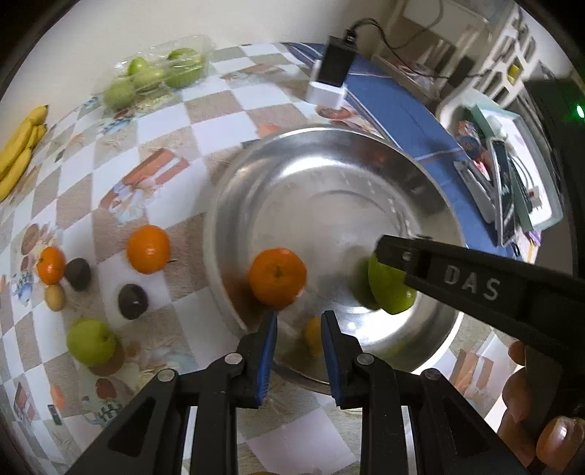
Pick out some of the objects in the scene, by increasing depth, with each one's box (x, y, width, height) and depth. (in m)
small yellow fruit: [303, 316, 20, 41]; 0.149 m
green apple: [368, 253, 49, 62]; 0.153 m
metal bowl: [204, 126, 260, 268]; 0.202 m

